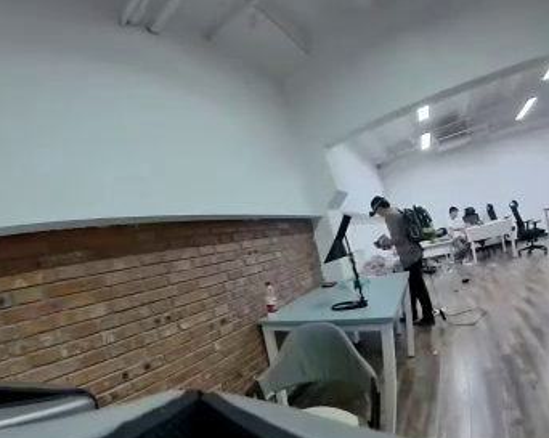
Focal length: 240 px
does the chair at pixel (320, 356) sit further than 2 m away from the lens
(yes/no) no
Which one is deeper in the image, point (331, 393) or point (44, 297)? Point (331, 393) lies farther out.
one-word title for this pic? Office
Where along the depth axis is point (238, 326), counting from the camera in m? Roughly 1.31 m from the viewpoint.
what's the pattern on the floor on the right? greyish wood-grain planks
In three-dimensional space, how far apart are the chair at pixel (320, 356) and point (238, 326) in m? It comes to 0.52 m.
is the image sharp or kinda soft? It's a bit soft, with little fine detail in the background.
